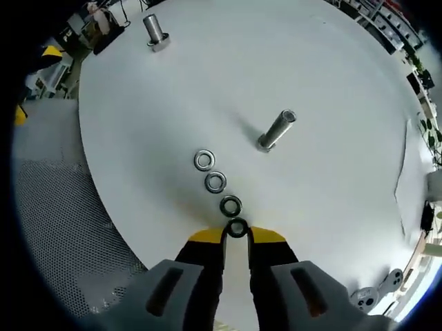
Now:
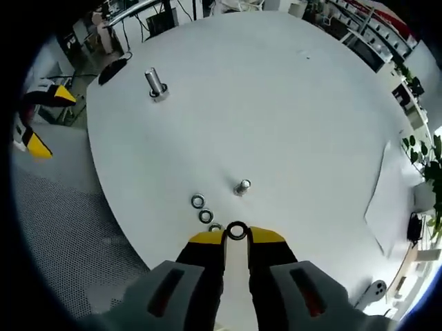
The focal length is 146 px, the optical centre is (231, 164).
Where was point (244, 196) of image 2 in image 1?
[270, 152]
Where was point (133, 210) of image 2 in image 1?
[118, 179]
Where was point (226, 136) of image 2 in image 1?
[243, 78]
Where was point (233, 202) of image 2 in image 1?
[255, 160]
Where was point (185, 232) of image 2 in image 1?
[184, 207]
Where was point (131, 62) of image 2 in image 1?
[129, 29]
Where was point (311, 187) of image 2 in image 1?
[348, 150]
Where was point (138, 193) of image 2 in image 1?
[124, 155]
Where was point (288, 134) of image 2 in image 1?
[317, 85]
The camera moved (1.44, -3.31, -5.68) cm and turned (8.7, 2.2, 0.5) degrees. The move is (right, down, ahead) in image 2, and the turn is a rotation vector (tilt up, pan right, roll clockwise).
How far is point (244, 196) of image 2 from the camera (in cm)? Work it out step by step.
Match in image 1: (270, 152)
Lens distortion: small
Corrected for the turn = (270, 152) rotated by (-8.7, -2.2, -0.5) degrees = (264, 174)
Shift in y = 174 - 196 = -22 px
Pixels from centre = 174 - 164 = 10 px
Depth = (focal length * move down - pixels from centre * move ahead) / shift = (146 * (-3.31) - 10 * (-5.68)) / (-22) = (-483.26 - (-56.8)) / (-22) = -426.46 / (-22) = 19.4 cm
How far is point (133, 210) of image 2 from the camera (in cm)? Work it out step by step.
Match in image 1: (118, 179)
Lens distortion: too large to triangulate
Depth by eye ~ 17.8 cm
